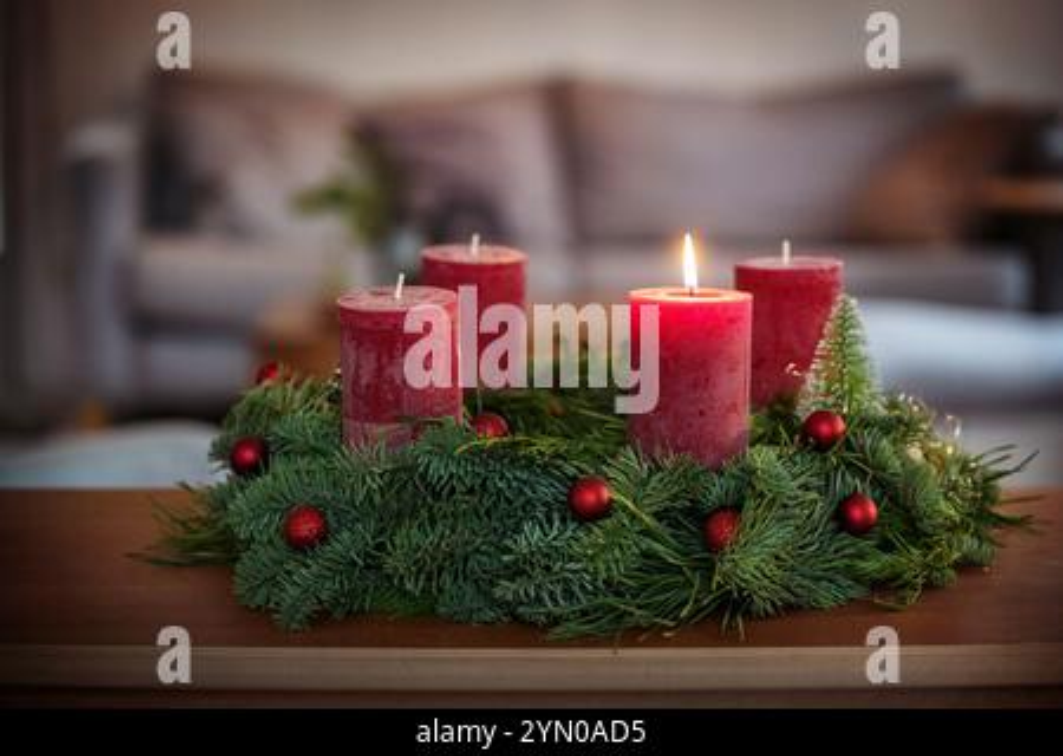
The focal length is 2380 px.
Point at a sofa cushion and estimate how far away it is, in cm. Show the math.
Location: (861, 272)
Endpoints: (582, 263), (1026, 277)
Span in the image = sqrt((1026 - 582)^2 + (277 - 263)^2) = 444 px
Physical span: about 83.1 cm
Depth = focal length * physical span / span in the image = 2380 * 83.1 / 444 = 445.4 cm
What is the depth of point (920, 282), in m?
4.42
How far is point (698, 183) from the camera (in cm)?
483.4
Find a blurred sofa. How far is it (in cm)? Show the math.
Location: (516, 185)
Endpoints: (76, 235), (1026, 142)
Span in the image = sqrt((1026 - 76)^2 + (235 - 142)^2) = 955 px
Physical span: about 186.5 cm
Depth = focal length * physical span / span in the image = 2380 * 186.5 / 955 = 464.8 cm
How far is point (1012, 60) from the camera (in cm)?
528.7
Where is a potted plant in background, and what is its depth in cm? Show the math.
Location: (367, 211)
Endpoints: (353, 135), (386, 282)
Span in the image = sqrt((386 - 353)^2 + (282 - 135)^2) = 151 px
Physical span: about 26.3 cm
Depth = focal length * physical span / span in the image = 2380 * 26.3 / 151 = 414.5 cm
